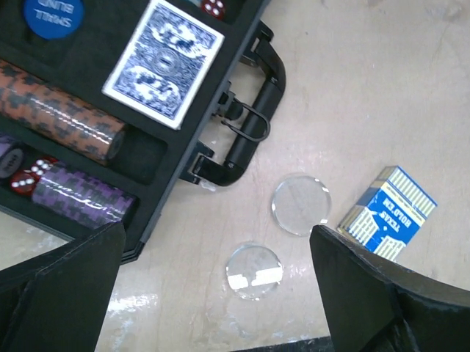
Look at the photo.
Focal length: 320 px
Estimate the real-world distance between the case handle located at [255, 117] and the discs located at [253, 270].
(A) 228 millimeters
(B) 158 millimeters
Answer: (B)
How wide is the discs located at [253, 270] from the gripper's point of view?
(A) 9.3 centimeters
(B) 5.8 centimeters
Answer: (B)
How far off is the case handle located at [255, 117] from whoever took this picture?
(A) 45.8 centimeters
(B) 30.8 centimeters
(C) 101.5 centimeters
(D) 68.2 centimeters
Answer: (B)
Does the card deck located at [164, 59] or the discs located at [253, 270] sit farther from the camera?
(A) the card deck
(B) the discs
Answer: (B)
